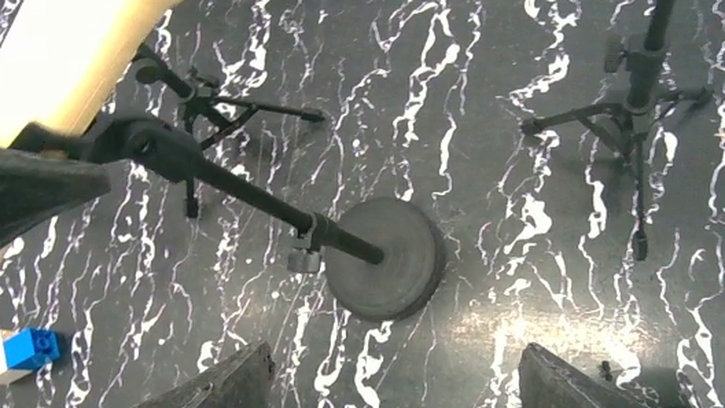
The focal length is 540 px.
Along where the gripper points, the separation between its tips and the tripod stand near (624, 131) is 0.264 metres.
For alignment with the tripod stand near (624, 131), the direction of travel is right.
